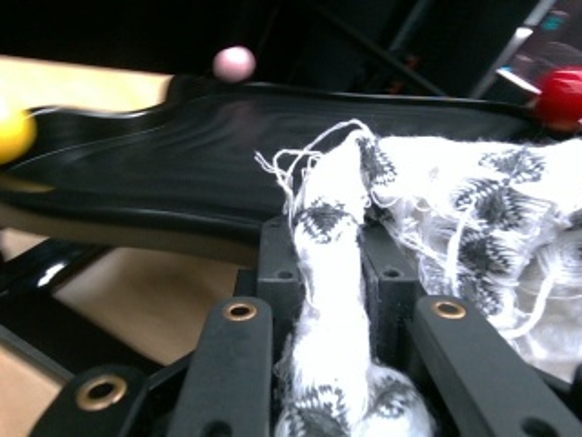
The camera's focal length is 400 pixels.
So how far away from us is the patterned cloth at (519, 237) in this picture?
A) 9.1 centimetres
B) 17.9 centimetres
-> A) 9.1 centimetres
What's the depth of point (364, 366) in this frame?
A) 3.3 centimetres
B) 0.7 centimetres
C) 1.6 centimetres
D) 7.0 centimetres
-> D) 7.0 centimetres
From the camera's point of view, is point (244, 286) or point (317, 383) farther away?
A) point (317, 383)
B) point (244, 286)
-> B) point (244, 286)
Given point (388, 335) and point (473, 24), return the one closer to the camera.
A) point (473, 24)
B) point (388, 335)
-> B) point (388, 335)
